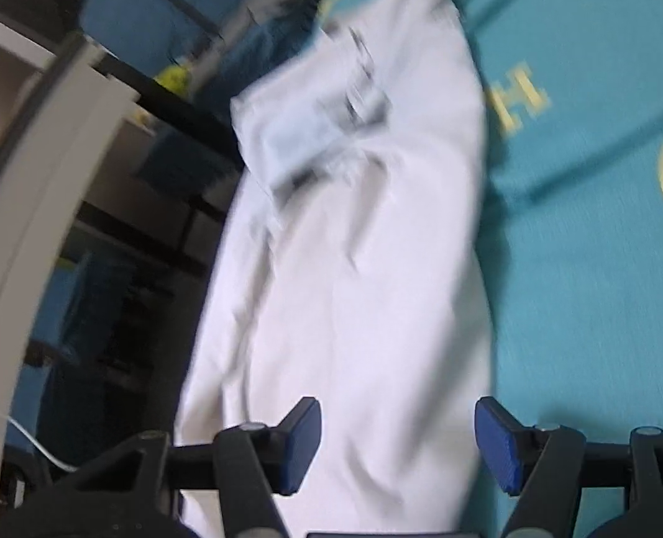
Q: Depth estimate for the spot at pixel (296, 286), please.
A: It's 33.1 cm away.
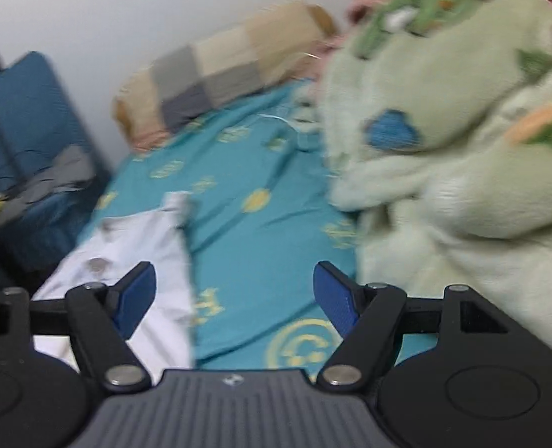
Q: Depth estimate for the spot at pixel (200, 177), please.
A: It's 77.1 cm away.
